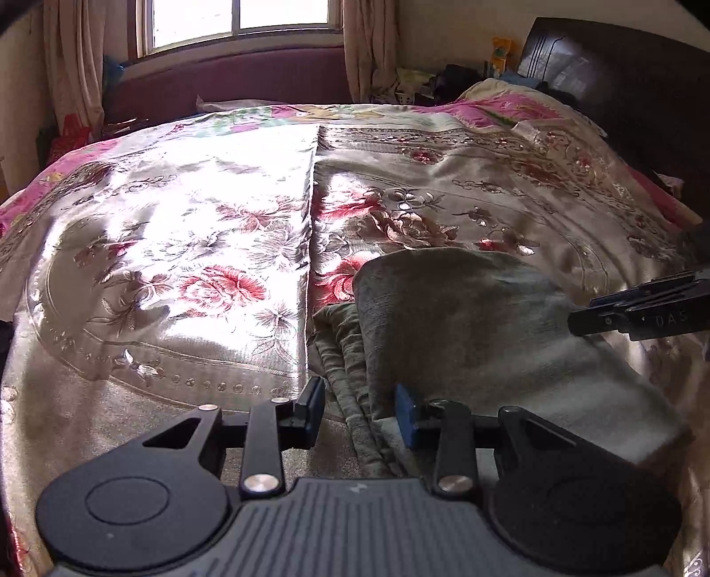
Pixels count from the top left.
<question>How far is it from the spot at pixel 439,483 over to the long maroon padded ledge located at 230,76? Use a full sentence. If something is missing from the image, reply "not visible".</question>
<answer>Measured point to point, the spot at pixel 439,483 and the long maroon padded ledge located at 230,76 are 228.5 centimetres apart.</answer>
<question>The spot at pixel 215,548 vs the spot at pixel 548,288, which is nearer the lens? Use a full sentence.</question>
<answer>Of the spot at pixel 215,548 and the spot at pixel 548,288, the one in front from the camera's view is the spot at pixel 215,548.</answer>
